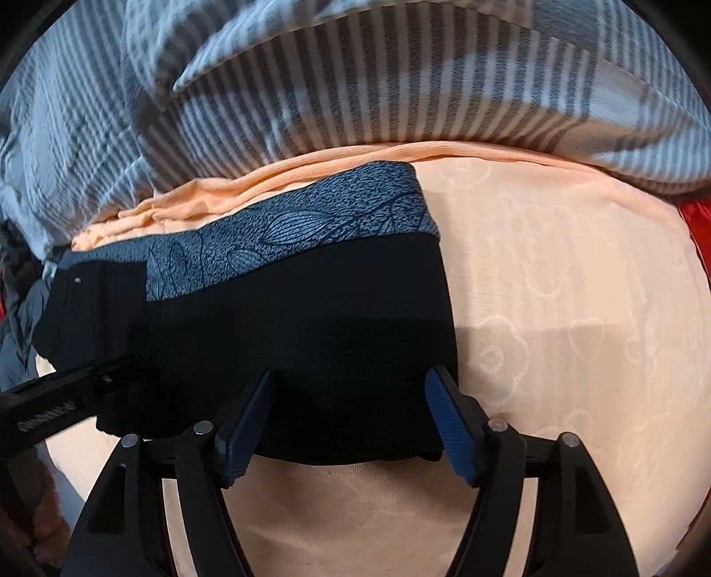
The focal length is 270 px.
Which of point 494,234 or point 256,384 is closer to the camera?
point 256,384

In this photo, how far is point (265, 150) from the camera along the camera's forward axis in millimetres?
210

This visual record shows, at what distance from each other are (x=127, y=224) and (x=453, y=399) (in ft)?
1.325

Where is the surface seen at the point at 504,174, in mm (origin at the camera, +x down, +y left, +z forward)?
(-106, -125, 181)

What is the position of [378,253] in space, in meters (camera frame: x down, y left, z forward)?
(-0.025, -0.014, 0.139)

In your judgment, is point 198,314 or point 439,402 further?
point 198,314

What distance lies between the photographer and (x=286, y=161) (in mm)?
219

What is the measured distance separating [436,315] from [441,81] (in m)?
0.158

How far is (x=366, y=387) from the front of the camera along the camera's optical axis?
0.121m

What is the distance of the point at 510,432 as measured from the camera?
0.217 ft

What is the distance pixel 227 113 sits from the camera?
168 mm

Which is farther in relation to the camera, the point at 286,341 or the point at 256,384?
the point at 286,341

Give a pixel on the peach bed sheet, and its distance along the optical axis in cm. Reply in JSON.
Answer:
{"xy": [555, 310], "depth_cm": 14.2}

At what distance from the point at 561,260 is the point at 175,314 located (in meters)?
0.276

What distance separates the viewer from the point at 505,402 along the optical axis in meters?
0.133

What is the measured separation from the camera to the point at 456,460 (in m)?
0.071

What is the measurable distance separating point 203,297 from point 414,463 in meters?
0.164

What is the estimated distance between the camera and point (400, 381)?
4.75 inches
